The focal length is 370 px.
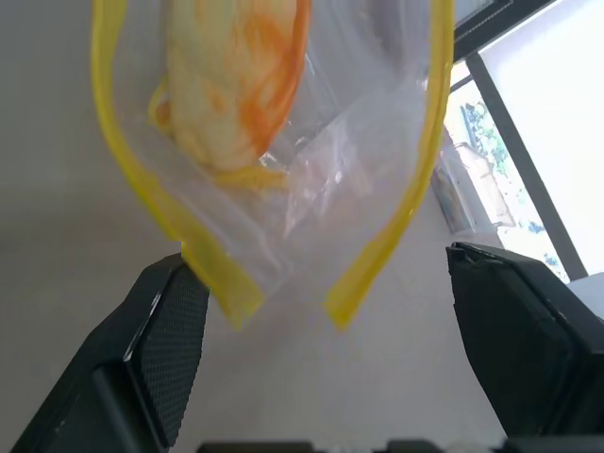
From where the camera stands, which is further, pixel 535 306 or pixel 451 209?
pixel 451 209

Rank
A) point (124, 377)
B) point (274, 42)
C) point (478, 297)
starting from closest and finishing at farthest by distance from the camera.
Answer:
point (124, 377), point (478, 297), point (274, 42)

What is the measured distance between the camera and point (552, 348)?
0.200ft

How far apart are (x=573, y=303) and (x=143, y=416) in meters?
0.077

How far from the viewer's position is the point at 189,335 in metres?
0.080

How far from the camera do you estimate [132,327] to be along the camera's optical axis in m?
0.064

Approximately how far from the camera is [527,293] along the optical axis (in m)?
0.068

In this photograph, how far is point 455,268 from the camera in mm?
96

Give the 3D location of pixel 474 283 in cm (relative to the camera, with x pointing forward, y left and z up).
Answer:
(8.5, -4.1, -1.3)

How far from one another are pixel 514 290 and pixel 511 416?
2.4cm

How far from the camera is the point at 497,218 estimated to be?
44.3 centimetres

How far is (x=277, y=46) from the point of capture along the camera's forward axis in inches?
4.50

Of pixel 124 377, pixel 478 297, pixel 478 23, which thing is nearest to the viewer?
pixel 124 377

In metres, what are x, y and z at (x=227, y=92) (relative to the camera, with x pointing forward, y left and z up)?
(0.118, 0.022, 0.043)

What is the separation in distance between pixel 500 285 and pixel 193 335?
6.6 centimetres

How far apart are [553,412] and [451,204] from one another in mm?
380

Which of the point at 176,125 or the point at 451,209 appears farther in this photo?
the point at 451,209

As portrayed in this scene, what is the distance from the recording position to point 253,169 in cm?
14.2

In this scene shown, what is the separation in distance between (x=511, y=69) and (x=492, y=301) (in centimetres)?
89.9

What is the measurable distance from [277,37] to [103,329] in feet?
0.309

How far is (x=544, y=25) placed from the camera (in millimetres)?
771

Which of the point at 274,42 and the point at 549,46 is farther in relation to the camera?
the point at 549,46

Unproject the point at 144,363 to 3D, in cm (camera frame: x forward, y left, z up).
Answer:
(6.1, 2.5, -2.3)
